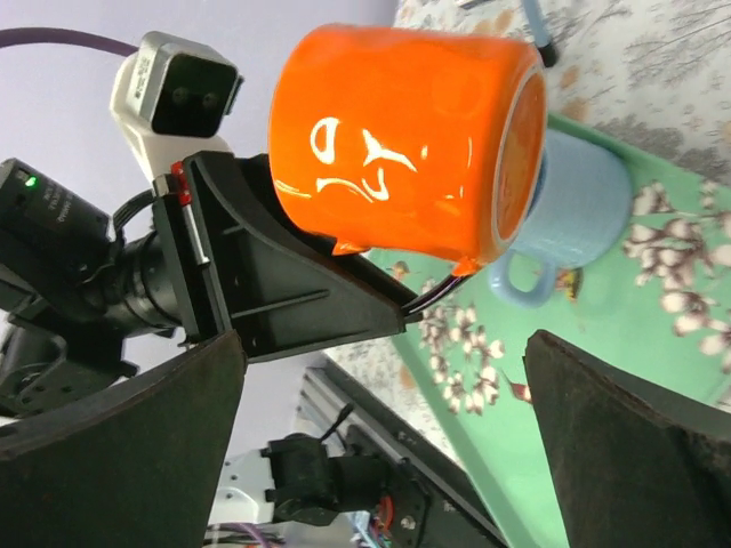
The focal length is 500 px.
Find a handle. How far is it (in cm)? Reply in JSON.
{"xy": [528, 299], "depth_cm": 38.2}
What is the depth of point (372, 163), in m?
0.165
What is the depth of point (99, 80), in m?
0.652
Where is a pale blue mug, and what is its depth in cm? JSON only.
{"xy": [581, 200], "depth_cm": 34.0}
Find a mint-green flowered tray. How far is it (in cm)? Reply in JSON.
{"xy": [685, 297], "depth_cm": 32.1}
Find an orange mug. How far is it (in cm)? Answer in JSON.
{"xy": [407, 130], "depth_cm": 15.8}
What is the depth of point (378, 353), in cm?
66.5
